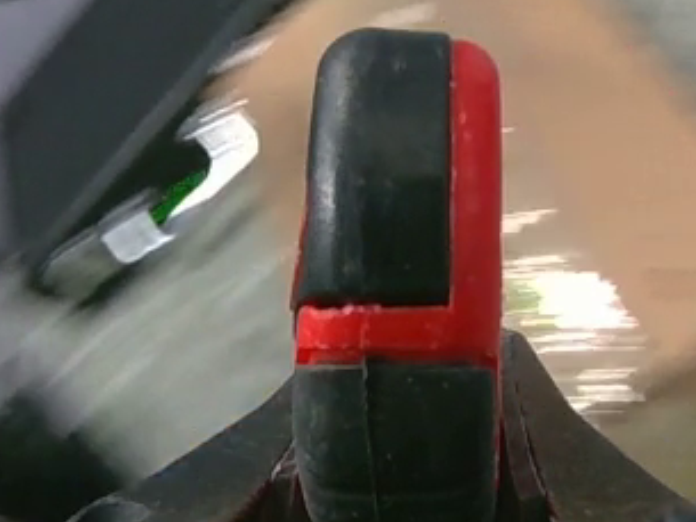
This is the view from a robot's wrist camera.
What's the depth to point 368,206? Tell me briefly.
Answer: Roughly 2.8 in.
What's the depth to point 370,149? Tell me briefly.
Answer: Roughly 2.9 in.
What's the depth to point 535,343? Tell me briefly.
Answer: Roughly 11.1 in.
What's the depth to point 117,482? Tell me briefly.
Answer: Roughly 22.7 in.
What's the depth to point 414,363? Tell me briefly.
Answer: Roughly 2.8 in.
